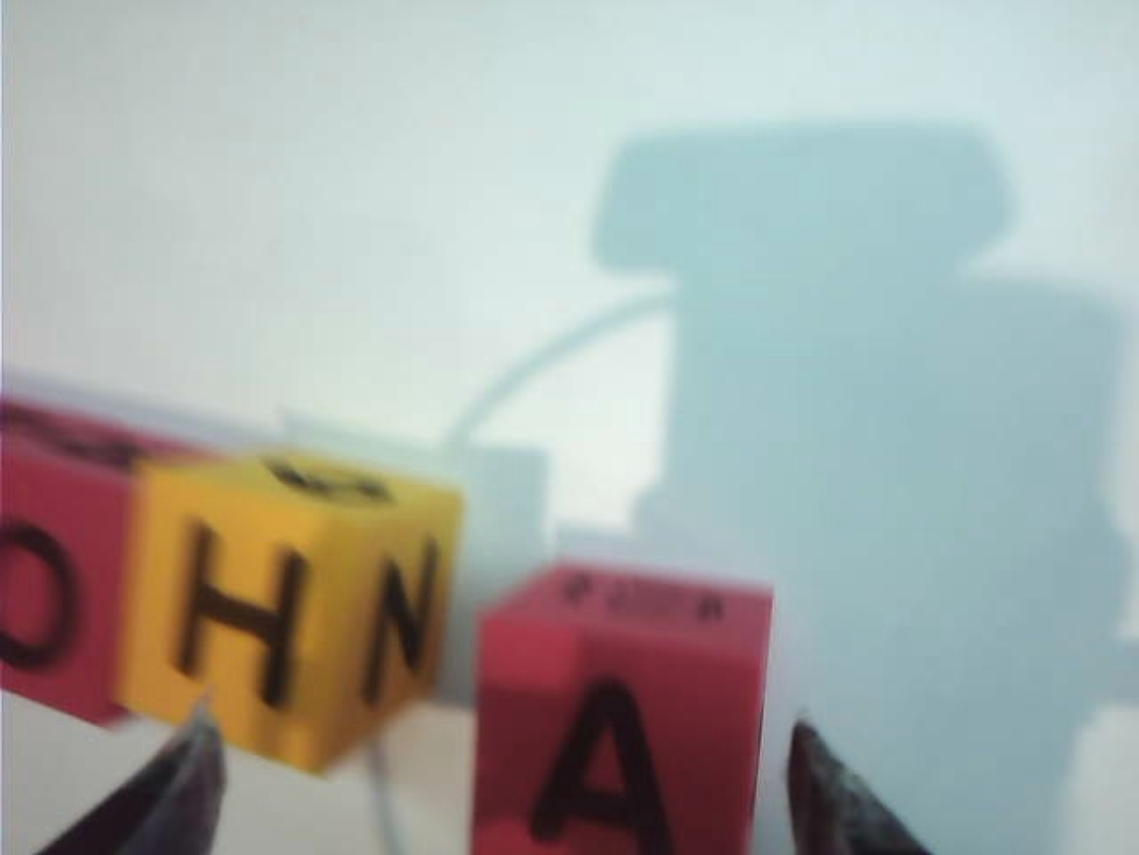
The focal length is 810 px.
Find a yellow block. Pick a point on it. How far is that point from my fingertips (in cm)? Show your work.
Where the fingertips would meet: pixel (503, 740), depth ≈ 9.6 cm
Yellow block: pixel (290, 574), depth ≈ 15.0 cm
Ahead = object depth - fingertip depth = 15.0 - 9.6 = 5.4 cm
Right of the fingertips ≈ -4.4 cm
Down from the fingertips ≈ -1.0 cm
Total distance = √(ahead² + right² + down²) = √(5.4² + (-4.4)² + (-1.0)²) = 7.0 cm
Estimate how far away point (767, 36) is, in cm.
16.7
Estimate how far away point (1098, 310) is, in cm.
15.7
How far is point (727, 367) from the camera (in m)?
0.177
